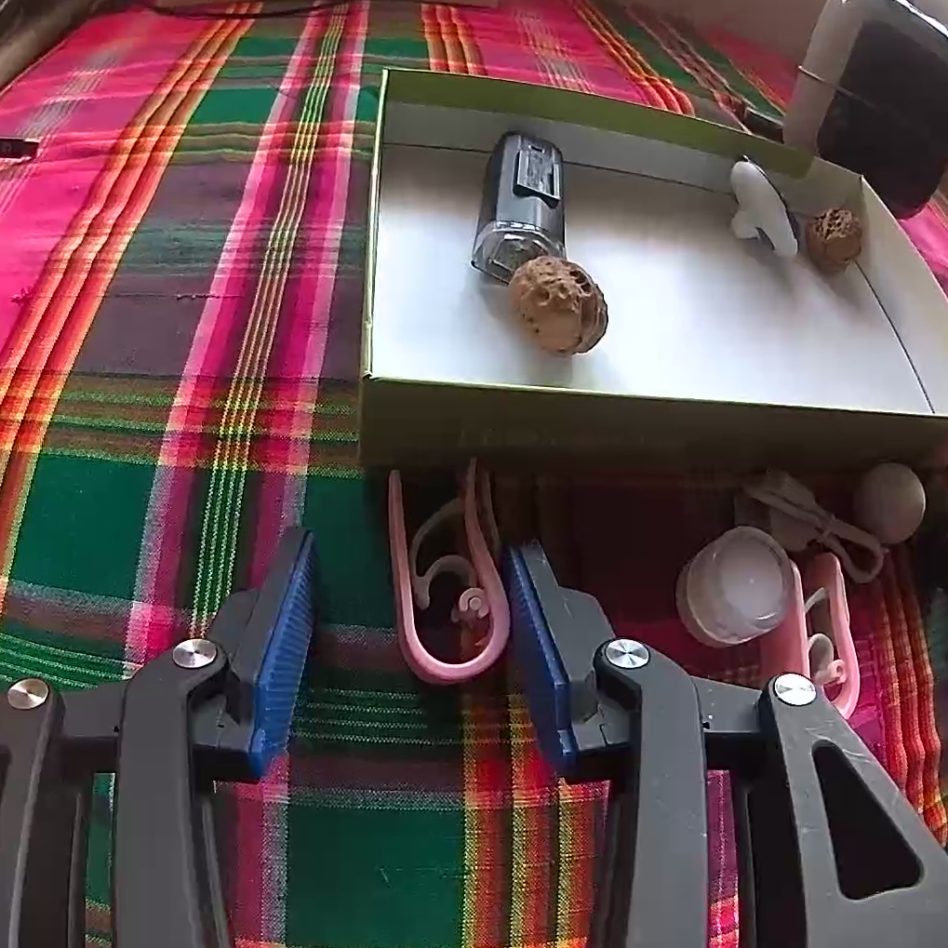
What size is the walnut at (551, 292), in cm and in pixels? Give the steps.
Physical size ≈ 2.9 cm
Edges: (529, 261), (591, 348)
Size in pixels = √((591 - 529)² + (348 - 261)²) = 107 px
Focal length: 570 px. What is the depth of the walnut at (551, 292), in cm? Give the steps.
Depth = focal length · physical size / size in pixels = 570 · 2.9 / 107 = 15.4 cm
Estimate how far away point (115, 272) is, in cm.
17.1
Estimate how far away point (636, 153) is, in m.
0.215
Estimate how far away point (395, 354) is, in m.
0.157
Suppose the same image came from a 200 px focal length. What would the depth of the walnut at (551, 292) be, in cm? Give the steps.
Depth = focal length · physical size / size in pixels = 200 · 2.9 / 107 = 5.4 cm
